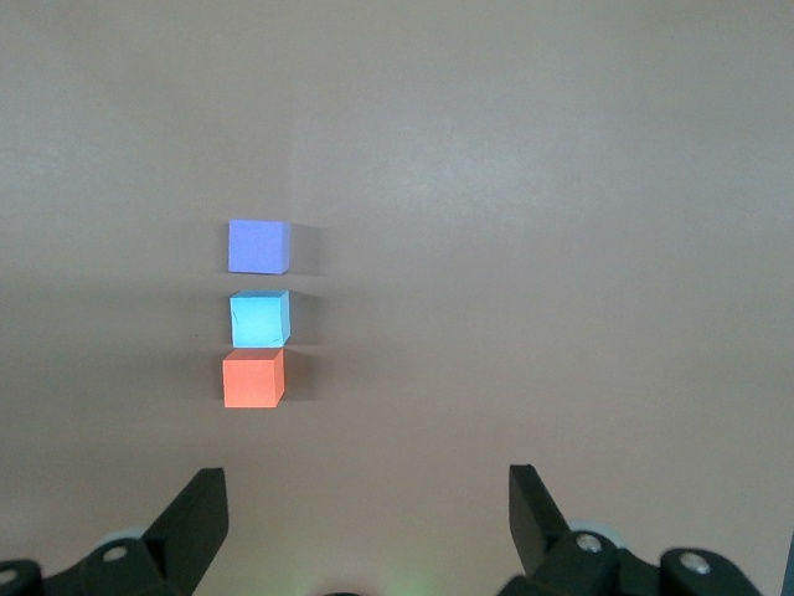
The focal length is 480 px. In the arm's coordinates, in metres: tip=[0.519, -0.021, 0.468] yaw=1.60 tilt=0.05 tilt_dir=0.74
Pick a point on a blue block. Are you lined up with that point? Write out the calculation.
Blue block: at (261, 311)
Where the gripper would land: (377, 292)
Offset right in the image: about -0.135 m
Offset up in the image: about -0.010 m
Image right, in the arm's axes = (cos(yaw), sin(yaw)) = (cos(1.60), sin(1.60)) = (-0.029, 1.000)
Image up, in the arm's axes = (-sin(yaw), cos(yaw)) = (-1.000, -0.029)
Move = offset right * image right + offset up * image up = -0.135 * (-0.029, 1.000) + (-0.010) * (-1.000, -0.029) = (0.014, -0.135) m
Goal = tip + move = (0.519, -0.021) + (0.014, -0.135) = (0.533, -0.156) m
Length of the move = sqrt(0.014^2 + (-0.135)^2) = 0.136 m
Lined up (within 0.02 m)? 0.136 >= 0.02, so no
